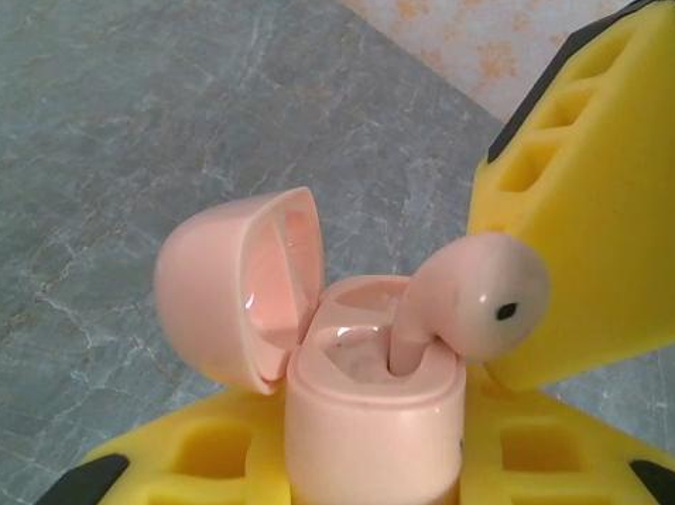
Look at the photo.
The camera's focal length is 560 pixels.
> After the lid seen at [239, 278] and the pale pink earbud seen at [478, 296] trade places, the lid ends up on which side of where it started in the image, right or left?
Right
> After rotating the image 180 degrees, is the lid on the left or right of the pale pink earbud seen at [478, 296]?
Right
